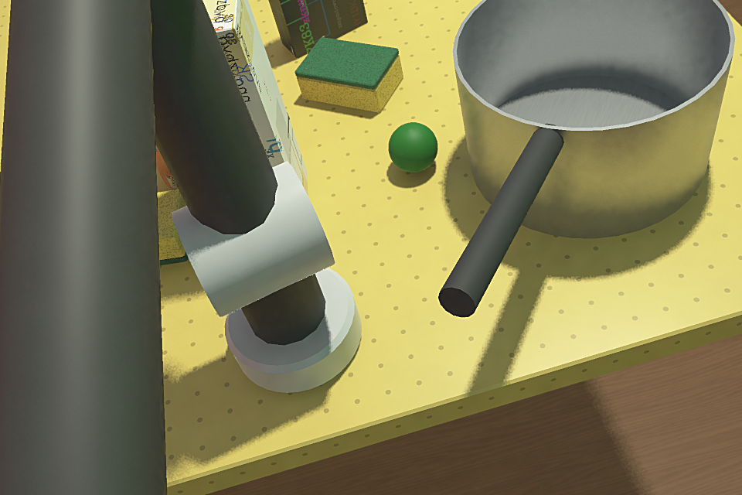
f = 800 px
1. closer to camera: the ball at column 413, row 147 or pixel column 585, row 151?
pixel column 585, row 151
2. Looking at this photo, what's the depth of the pot at column 583, row 88? Report lengths in cm.
about 71.8 cm
3. Is pixel column 688, row 35 less than 100 cm out from the lens?
yes
4. Camera distance of the sponge at column 349, row 73? Report lengths in cm.
about 74.4 cm
5. how far away is pixel column 729, row 45 from the camera in this shot
Report lengths in cm.
about 56.2 cm
6. Is pixel column 86, row 483 nearer the camera than pixel column 728, row 0, or is it the reverse?
pixel column 86, row 483
7. Could you estimate how far pixel column 644, row 32 is from the camera? Report lengths in cm.
about 67.1 cm
8. What's the length of the vector from the pot at column 583, row 88 to the ball at column 413, row 147? Report lengths in cm.
about 17.7 cm
